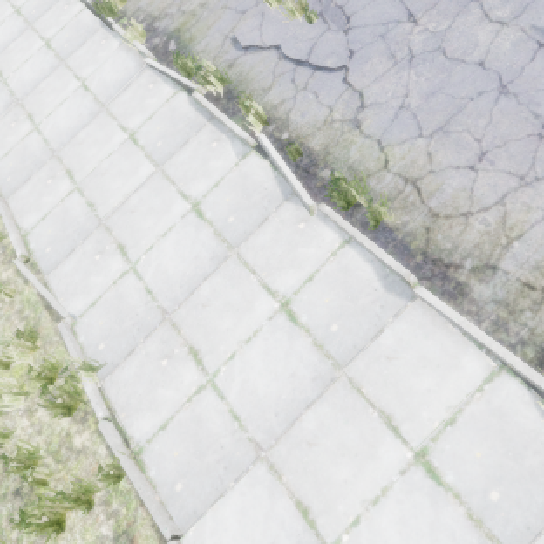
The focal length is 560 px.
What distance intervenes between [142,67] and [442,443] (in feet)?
23.4

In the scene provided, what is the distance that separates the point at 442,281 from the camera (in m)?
4.85

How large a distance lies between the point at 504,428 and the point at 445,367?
0.67 meters

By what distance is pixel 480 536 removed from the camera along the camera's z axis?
12.7 ft

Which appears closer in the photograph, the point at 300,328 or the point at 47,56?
the point at 300,328

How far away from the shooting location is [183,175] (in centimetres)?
728

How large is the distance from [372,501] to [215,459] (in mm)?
1564

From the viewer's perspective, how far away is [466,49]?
5871 millimetres

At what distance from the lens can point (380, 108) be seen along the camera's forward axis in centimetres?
612

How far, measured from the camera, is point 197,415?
219 inches

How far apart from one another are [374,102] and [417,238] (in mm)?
1945

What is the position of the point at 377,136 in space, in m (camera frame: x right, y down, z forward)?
(1.19, -1.49, 5.97)

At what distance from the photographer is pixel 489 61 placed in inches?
222

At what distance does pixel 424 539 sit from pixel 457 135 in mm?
3738

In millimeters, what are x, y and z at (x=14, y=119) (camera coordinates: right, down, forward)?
(-4121, -2545, 10031)

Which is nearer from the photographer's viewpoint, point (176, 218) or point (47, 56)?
point (176, 218)

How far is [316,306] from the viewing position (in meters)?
5.42

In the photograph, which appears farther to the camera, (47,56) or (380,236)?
(47,56)

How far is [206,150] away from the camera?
7.28 m

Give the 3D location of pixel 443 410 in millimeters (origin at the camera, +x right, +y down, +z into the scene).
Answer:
(1396, 1110, 4333)

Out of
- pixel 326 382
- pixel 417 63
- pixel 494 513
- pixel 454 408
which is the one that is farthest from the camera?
pixel 417 63

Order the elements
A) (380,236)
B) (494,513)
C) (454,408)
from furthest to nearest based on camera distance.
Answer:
(380,236), (454,408), (494,513)

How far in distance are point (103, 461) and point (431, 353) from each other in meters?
3.44
